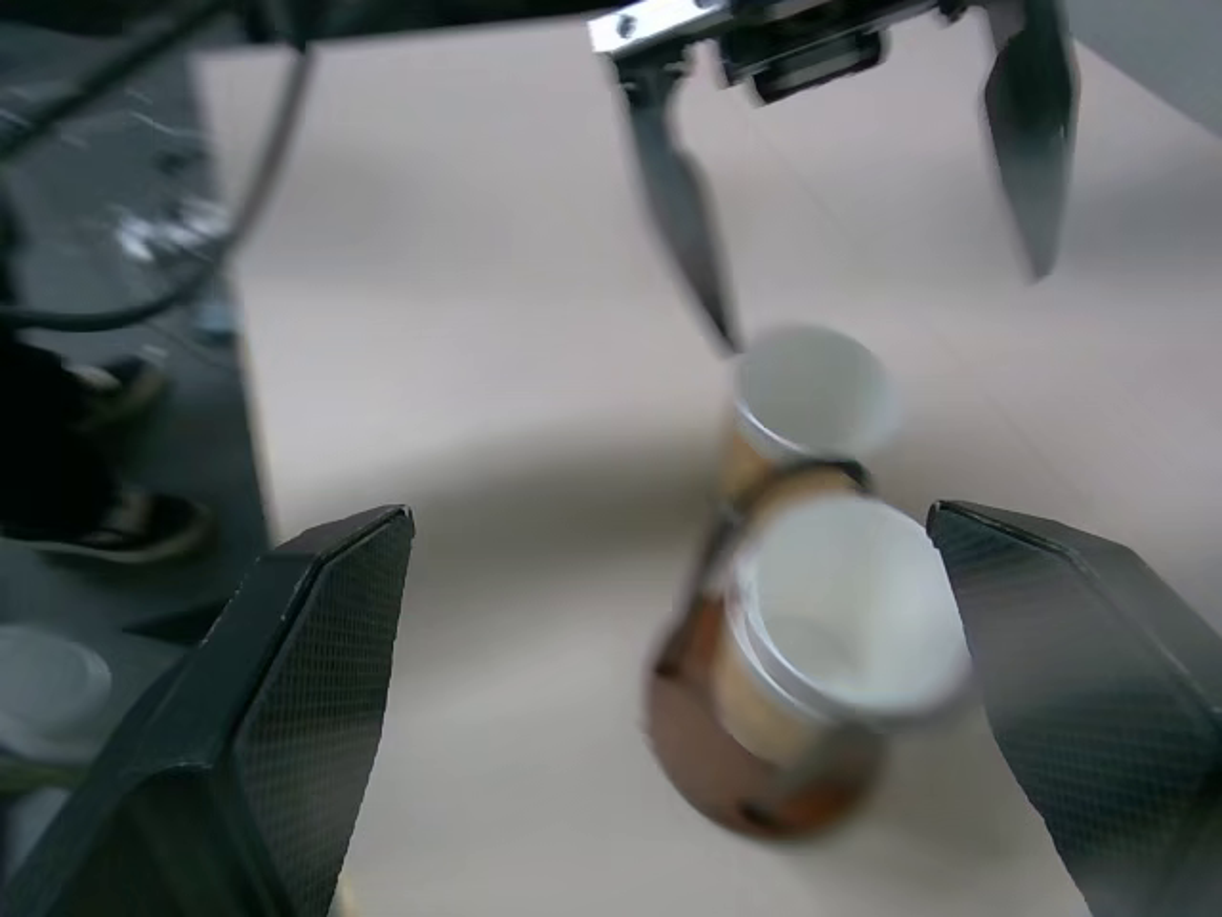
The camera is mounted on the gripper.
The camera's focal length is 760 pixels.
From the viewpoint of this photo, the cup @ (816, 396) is 0.327 meters away.
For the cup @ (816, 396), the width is 0.069 meters.
